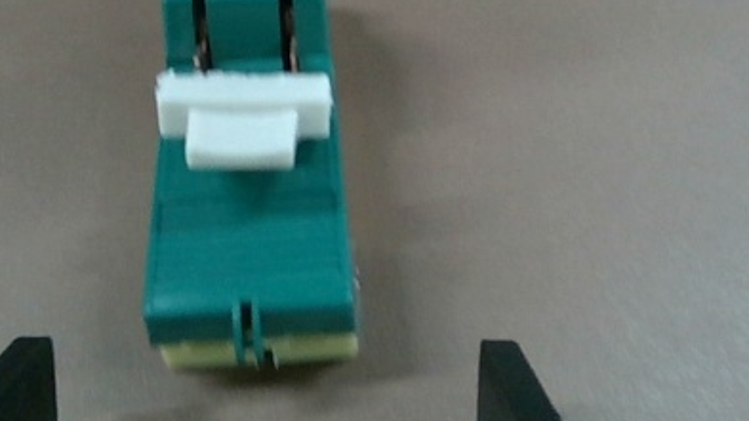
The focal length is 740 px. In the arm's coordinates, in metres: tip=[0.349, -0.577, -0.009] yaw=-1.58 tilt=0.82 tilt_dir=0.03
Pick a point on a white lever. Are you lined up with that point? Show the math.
White lever: at (241, 115)
Going straight down, the gripper lands at: (266, 382)
Offset right in the picture ≈ -0.003 m
Offset up in the picture ≈ 0.041 m
Picture right, in the arm's axes = (cos(yaw), sin(yaw)) = (cos(-1.58), sin(-1.58)) = (-0.009, -1.000)
Picture up, in the arm's axes = (-sin(yaw), cos(yaw)) = (1.000, -0.009)
Move = offset right × picture right + offset up × picture up = -0.003 × (-0.009, -1.000) + 0.041 × (1.000, -0.009) = (0.041, 0.003) m
Goal = tip + move = (0.349, -0.577) + (0.041, 0.003) = (0.390, -0.574) m
Length of the move = √(0.041² + 0.003²) = 0.041 m
Lined up (within 0.02 m)? 0.041 ≥ 0.02, so no
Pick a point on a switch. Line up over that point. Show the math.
Switch: at (248, 191)
Going straight down, the gripper lands at: (266, 382)
Offset right in the picture ≈ -0.003 m
Offset up in the picture ≈ 0.032 m
Picture right, in the arm's axes = (cos(yaw), sin(yaw)) = (cos(-1.58), sin(-1.58)) = (-0.009, -1.000)
Picture up, in the arm's axes = (-sin(yaw), cos(yaw)) = (1.000, -0.009)
Move = offset right × picture right + offset up × picture up = -0.003 × (-0.009, -1.000) + 0.032 × (1.000, -0.009) = (0.032, 0.003) m
Goal = tip + move = (0.349, -0.577) + (0.032, 0.003) = (0.381, -0.574) m
Length of the move = √(0.032² + 0.003²) = 0.032 m
Already lined up (within 0.02 m)? 0.032 ≥ 0.02, so no
